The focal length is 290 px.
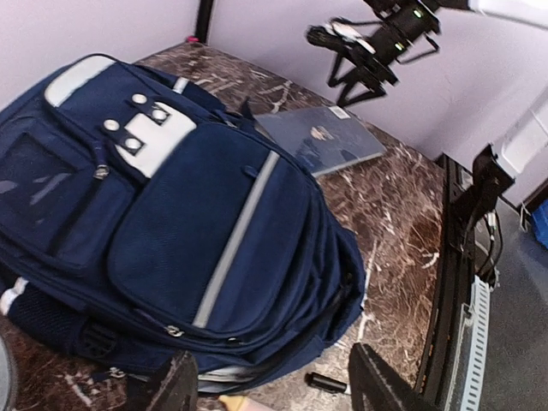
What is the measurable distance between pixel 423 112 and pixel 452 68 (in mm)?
132

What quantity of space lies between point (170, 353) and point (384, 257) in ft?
1.00

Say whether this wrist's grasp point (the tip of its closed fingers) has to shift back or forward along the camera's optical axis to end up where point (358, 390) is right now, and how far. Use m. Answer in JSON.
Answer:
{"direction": "back", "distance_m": 0.028}

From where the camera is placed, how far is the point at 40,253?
0.20m

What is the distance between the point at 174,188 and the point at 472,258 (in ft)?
1.61

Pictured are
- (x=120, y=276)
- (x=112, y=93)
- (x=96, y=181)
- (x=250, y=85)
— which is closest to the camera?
(x=120, y=276)

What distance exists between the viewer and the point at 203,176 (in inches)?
12.29

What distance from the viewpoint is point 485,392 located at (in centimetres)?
27.6

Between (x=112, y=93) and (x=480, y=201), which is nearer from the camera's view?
(x=112, y=93)

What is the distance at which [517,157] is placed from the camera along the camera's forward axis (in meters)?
0.34

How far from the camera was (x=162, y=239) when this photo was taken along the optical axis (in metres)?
0.26

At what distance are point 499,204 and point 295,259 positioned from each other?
624mm

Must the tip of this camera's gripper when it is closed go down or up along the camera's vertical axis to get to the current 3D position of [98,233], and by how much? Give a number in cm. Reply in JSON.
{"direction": "up", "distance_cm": 3.0}

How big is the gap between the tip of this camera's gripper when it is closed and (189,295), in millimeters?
161

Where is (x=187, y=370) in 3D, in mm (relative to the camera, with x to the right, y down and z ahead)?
(-23, 48, 76)

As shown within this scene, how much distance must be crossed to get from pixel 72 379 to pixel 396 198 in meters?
0.52

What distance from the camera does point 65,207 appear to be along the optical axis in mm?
232

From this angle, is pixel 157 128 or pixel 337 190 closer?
pixel 157 128

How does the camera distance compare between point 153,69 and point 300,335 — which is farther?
point 153,69

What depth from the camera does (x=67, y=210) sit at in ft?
0.76

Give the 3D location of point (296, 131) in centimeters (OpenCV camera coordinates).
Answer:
(5.1, -12.6, 48.0)

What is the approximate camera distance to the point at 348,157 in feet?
1.56

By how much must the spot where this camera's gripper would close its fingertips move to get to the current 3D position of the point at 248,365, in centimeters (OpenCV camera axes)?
(-1.8, 8.5, 14.0)

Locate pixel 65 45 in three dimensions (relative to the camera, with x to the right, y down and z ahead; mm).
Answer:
(-365, -292, 391)

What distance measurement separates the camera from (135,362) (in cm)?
21.3

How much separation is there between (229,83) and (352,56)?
0.28 metres

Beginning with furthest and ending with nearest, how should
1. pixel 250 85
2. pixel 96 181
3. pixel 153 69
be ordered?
pixel 250 85 > pixel 153 69 > pixel 96 181
